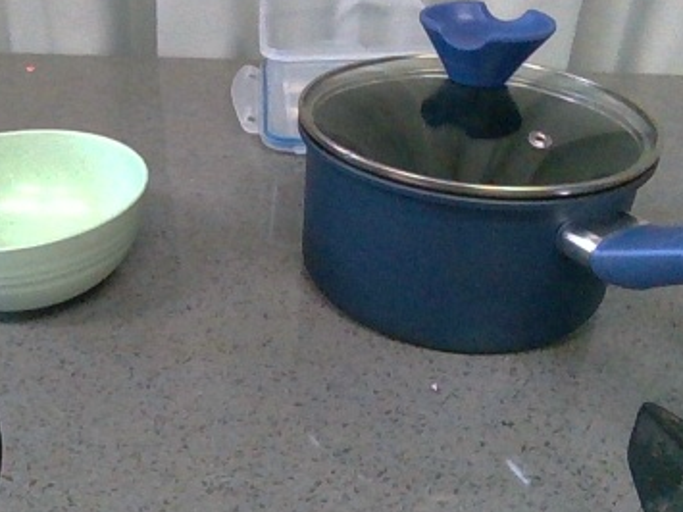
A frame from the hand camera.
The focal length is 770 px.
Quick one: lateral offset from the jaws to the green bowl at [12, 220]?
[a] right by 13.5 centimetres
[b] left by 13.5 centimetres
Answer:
b
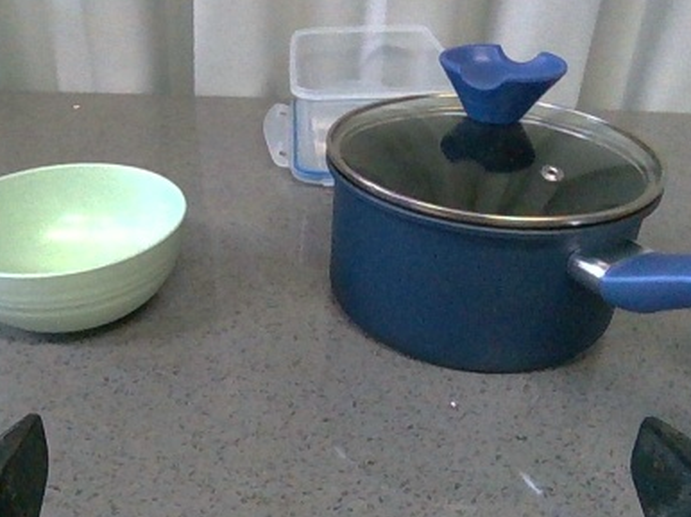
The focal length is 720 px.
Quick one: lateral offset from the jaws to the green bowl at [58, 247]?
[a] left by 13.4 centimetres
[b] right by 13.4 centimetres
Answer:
a
